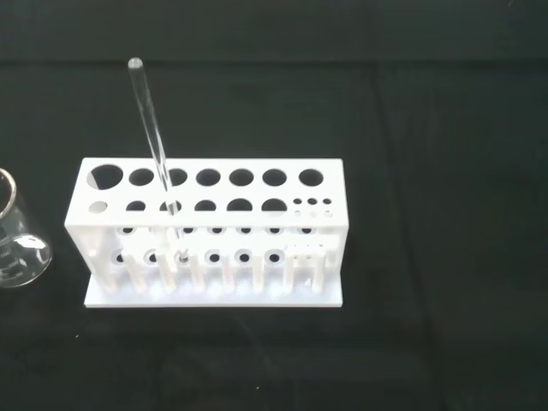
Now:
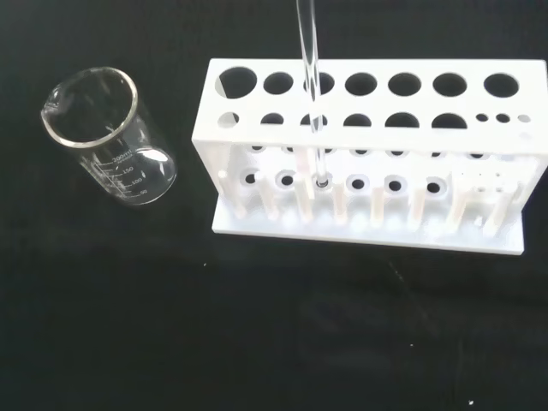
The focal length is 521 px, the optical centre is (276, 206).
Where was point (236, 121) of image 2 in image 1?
[105, 208]
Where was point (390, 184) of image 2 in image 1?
[241, 257]
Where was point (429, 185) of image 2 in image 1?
[271, 256]
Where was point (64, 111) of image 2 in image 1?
out of view
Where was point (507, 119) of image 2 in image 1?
[315, 202]
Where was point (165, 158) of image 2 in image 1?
[42, 245]
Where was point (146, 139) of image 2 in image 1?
[24, 227]
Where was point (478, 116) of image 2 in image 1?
[294, 200]
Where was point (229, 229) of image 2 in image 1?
[101, 304]
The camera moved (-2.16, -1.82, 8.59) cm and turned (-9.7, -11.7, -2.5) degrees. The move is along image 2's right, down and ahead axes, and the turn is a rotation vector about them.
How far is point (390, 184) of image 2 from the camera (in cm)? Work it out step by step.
Same point in image 1: (241, 257)
Lens distortion: small
Without the rotation = (241, 257) rotated by (9.7, 11.7, 2.5) degrees = (348, 169)
Parallax in x = 348 - 390 = -42 px
Pixels from centre = 348 - 276 = 72 px
Depth = (focal length · move right - pixels from centre · move ahead) / parallax = (521 · (-2.16) - 72 · 8.59) / (-42) = (-1125.36 - 618.48) / (-42) = -1743.84 / (-42) = 41.5 cm
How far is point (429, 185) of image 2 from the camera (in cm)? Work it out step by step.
Same point in image 1: (271, 256)
Lens distortion: small
Without the rotation = (271, 256) rotated by (9.7, 11.7, 2.5) degrees = (379, 169)
Parallax in x = 379 - 429 = -50 px
Pixels from centre = 379 - 276 = 103 px
Depth = (focal length · move right - pixels from centre · move ahead) / parallax = (521 · (-2.16) - 103 · 8.59) / (-50) = (-1125.36 - 884.77) / (-50) = -2010.13 / (-50) = 40.2 cm
